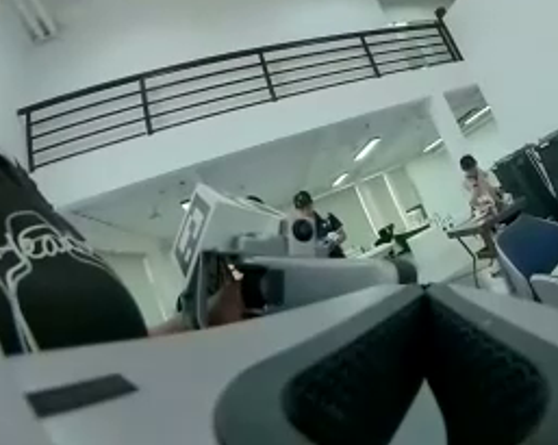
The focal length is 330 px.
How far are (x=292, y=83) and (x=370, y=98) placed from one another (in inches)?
44.11

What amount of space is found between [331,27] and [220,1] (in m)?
1.760

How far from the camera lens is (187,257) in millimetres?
276

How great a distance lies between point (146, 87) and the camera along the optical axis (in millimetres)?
4341

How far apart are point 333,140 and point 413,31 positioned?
2360mm

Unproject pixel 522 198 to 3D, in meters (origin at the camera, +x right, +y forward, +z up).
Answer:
(2.186, 2.487, 0.119)

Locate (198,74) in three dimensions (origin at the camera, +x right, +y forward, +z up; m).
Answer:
(-1.176, 4.393, 1.878)

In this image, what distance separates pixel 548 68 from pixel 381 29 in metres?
2.788

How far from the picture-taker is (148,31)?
4.459m

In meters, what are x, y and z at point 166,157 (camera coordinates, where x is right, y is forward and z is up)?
(-1.379, 4.195, 0.725)

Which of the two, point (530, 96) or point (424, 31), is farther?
point (424, 31)

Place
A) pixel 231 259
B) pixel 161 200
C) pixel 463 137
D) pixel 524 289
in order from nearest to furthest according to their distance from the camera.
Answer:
1. pixel 231 259
2. pixel 524 289
3. pixel 463 137
4. pixel 161 200

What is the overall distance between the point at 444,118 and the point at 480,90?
3.113ft

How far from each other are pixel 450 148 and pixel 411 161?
3.792 meters

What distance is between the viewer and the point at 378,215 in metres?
8.586

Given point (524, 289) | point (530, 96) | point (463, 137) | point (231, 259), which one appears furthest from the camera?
point (463, 137)

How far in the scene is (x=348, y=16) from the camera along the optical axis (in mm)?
4617

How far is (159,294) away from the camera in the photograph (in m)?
6.543

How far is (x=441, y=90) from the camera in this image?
4.259 m

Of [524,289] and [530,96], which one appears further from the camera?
[530,96]

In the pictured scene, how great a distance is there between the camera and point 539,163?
3.042 meters

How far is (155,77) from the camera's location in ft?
14.257

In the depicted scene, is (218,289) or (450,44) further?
(450,44)
